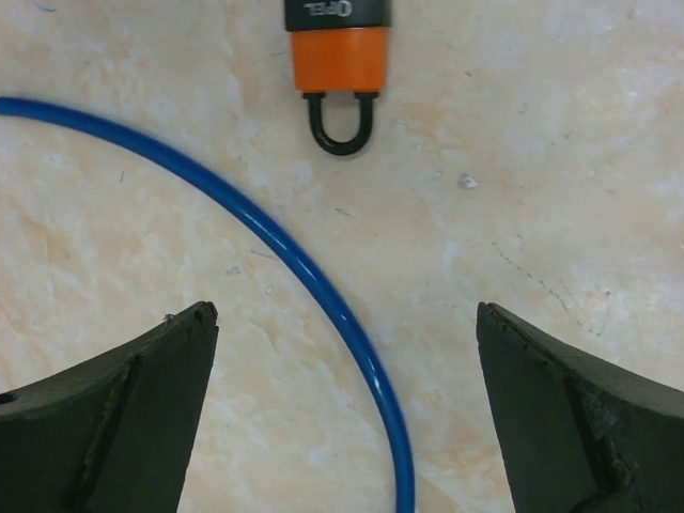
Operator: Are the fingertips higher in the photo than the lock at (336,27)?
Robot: No.
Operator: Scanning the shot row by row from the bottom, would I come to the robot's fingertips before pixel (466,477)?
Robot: No.
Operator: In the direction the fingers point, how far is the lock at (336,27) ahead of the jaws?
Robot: 4.6 in from the fingertips.
